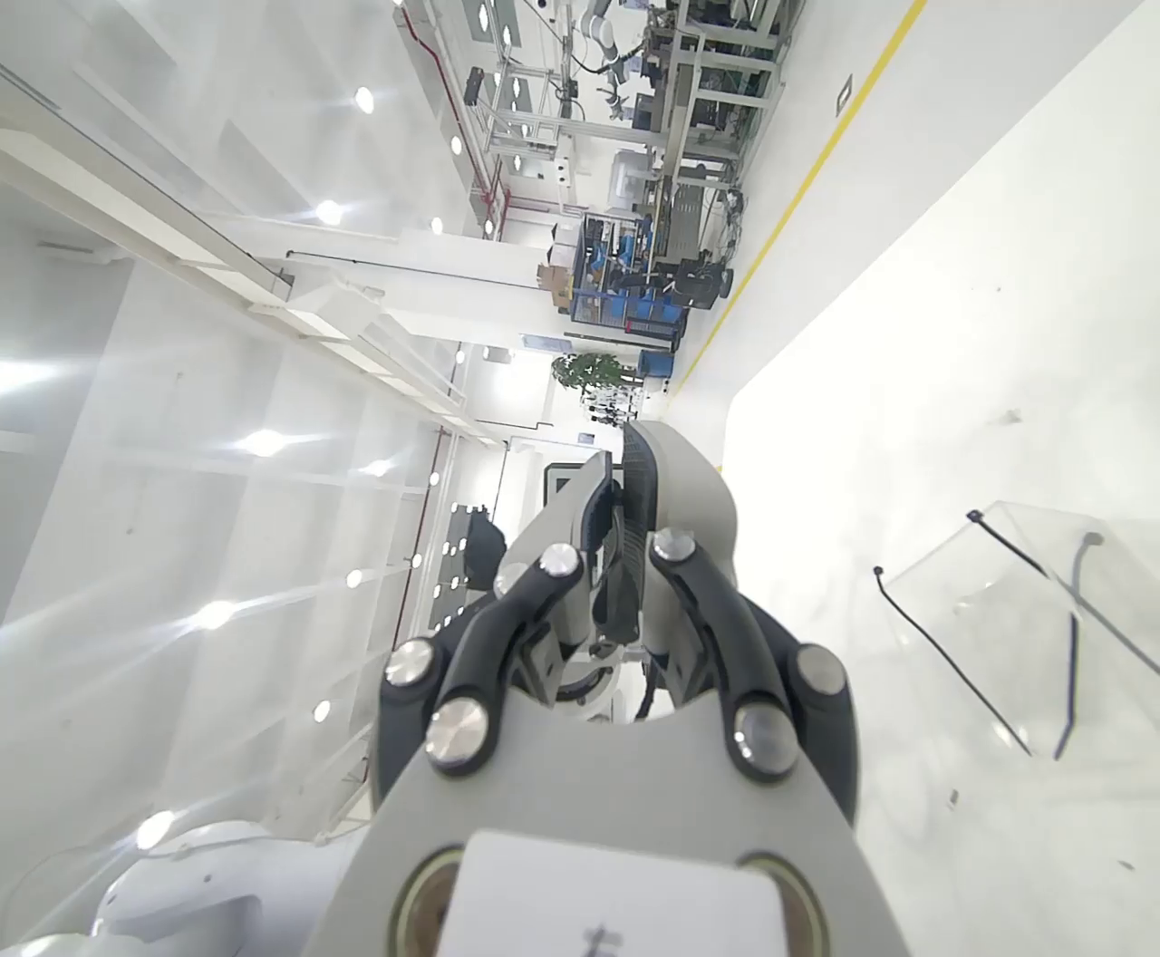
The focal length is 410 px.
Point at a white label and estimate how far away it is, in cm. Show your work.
Location: (603, 894)
Opposite edges: (452, 894), (779, 894)
Apparent size = 779 - 452 = 327 px
Actual size ≈ 3.6 cm
Distance from the camera = focal length * actual size / apparent size = 410 * 3.6 / 327 = 4.5 cm
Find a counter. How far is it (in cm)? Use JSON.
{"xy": [906, 362], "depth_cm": 30.4}
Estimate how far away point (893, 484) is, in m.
0.296
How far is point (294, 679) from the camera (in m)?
4.691
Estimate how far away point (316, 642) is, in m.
4.945
